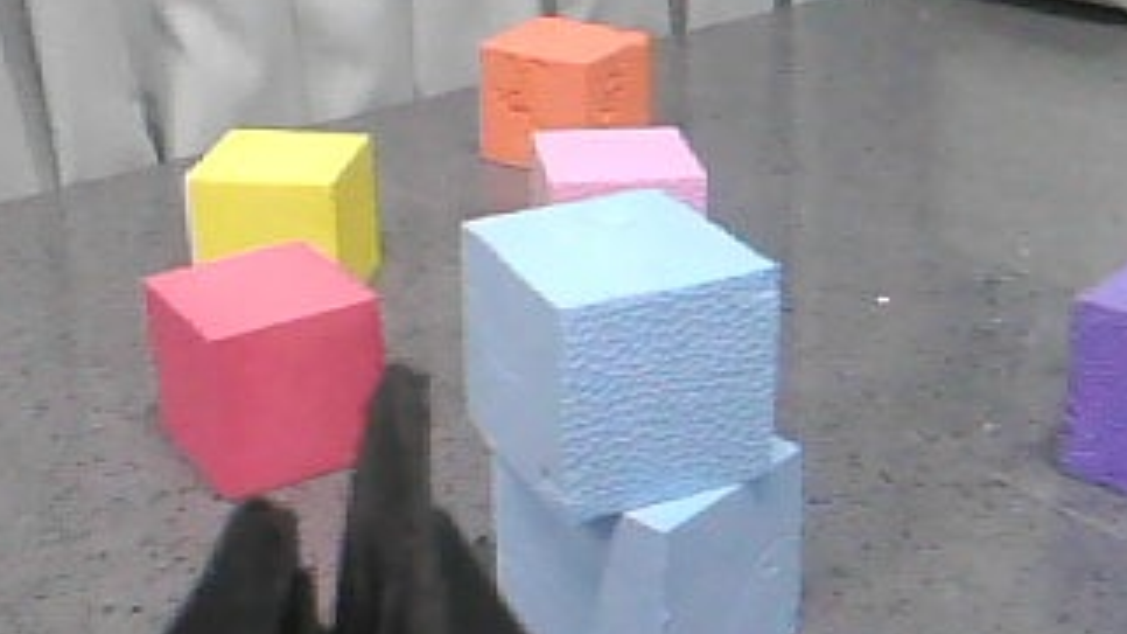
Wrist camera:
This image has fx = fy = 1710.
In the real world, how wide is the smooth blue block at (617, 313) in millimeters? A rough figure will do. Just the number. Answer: 81
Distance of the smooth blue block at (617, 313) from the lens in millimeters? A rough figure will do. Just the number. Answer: 409
